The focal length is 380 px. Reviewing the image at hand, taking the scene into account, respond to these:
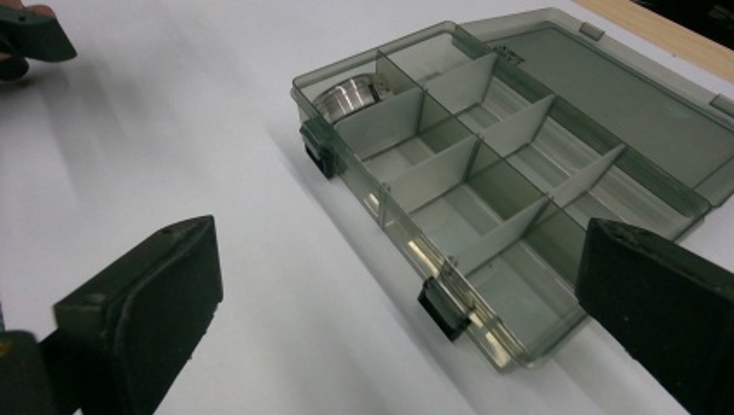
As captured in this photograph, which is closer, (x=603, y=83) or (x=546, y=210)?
(x=546, y=210)

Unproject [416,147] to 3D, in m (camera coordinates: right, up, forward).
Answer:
(0.033, 0.040, 0.252)

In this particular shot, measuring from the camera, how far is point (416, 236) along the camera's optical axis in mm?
176

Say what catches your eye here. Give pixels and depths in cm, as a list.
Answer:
- metal disc (347, 94): 21.8 cm

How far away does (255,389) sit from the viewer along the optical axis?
17.0 centimetres

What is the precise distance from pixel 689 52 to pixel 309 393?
429 mm

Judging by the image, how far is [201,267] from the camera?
0.259 ft

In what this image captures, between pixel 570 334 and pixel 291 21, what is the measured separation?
0.330 meters

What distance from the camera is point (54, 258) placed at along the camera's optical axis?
0.204 meters

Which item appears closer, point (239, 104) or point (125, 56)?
point (239, 104)

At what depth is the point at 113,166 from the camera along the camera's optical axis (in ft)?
0.793

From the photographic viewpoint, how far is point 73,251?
20.7cm

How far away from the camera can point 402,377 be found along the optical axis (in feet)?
0.571

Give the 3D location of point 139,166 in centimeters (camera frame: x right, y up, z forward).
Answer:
(-14.7, 2.6, 24.2)

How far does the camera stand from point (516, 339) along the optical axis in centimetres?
14.2

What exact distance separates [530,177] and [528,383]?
0.124 m

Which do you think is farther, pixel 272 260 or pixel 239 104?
pixel 239 104

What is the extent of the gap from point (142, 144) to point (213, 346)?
0.153 m
